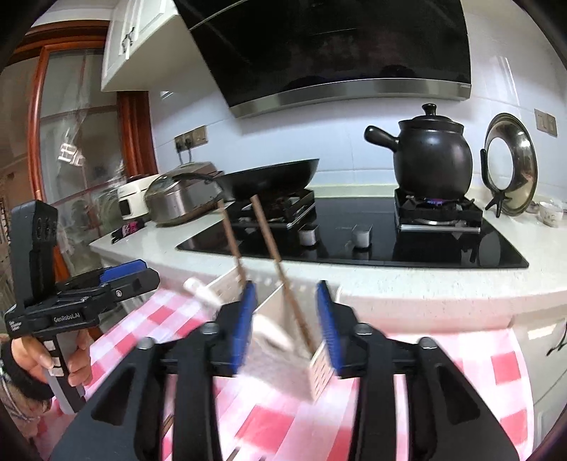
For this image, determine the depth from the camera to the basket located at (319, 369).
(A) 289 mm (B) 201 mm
B

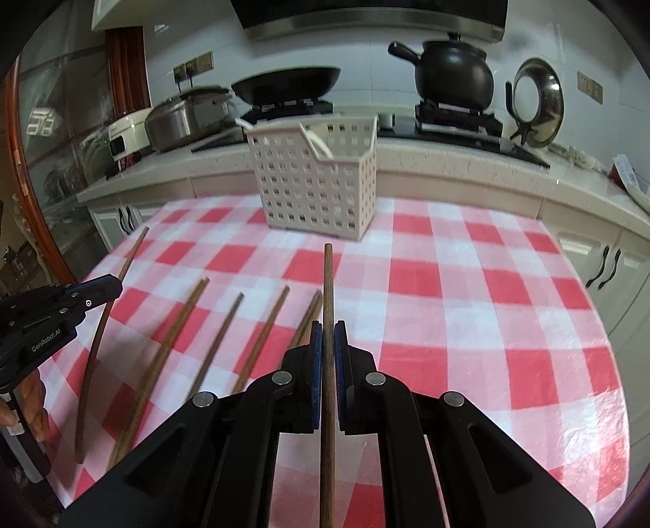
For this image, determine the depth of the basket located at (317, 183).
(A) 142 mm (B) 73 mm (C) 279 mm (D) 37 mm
C

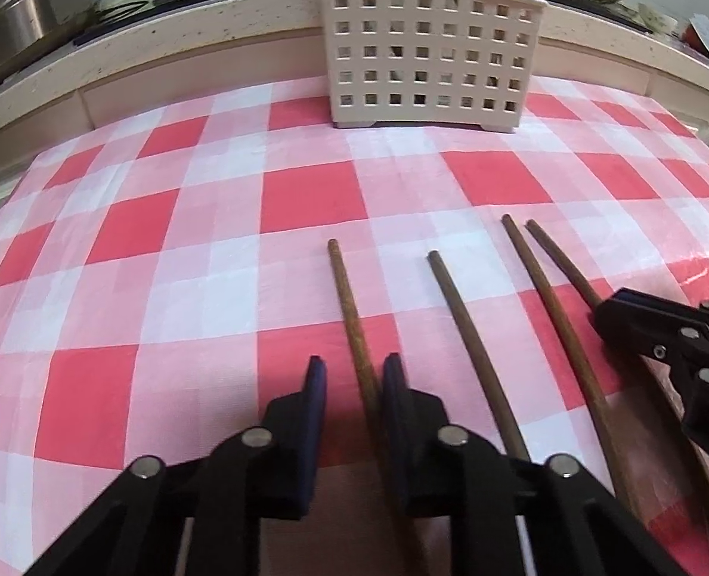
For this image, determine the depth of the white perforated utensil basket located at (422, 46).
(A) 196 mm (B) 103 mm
A

